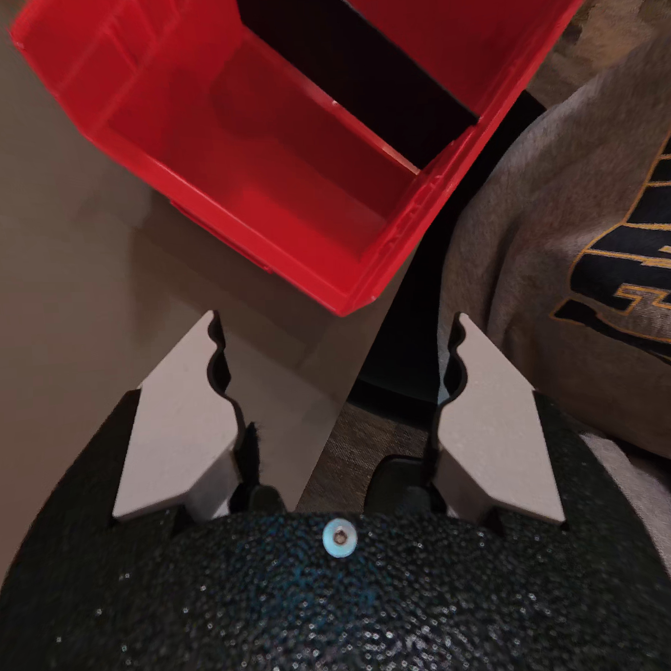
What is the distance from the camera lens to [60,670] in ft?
0.12

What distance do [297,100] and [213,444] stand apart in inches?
11.32

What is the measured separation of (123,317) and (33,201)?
0.11 meters

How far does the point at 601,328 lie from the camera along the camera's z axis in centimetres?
21.8

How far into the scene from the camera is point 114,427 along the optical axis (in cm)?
7.3

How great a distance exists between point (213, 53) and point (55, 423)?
321 millimetres

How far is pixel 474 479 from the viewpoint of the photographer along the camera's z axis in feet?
0.20

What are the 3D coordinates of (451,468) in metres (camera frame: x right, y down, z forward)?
(0.027, 0.031, 0.067)

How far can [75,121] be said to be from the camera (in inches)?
6.82

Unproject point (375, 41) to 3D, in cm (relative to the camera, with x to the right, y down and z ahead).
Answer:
(2.4, -17.4, 17.2)

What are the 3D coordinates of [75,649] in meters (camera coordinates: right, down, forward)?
(-0.035, 0.043, 0.039)

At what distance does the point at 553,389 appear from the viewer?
27.7 cm

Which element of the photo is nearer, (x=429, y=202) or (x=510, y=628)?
(x=510, y=628)

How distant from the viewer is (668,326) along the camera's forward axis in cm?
18.2

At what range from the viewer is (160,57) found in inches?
7.67

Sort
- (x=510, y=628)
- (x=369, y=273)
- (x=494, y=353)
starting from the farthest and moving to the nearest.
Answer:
(x=369, y=273)
(x=494, y=353)
(x=510, y=628)

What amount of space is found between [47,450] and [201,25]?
0.34 m

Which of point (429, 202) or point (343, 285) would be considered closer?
point (429, 202)

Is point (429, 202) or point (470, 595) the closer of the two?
point (470, 595)

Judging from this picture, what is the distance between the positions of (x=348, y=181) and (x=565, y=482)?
0.847ft

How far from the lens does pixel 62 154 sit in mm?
231

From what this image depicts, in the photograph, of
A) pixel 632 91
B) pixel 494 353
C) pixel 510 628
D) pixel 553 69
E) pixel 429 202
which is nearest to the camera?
pixel 510 628
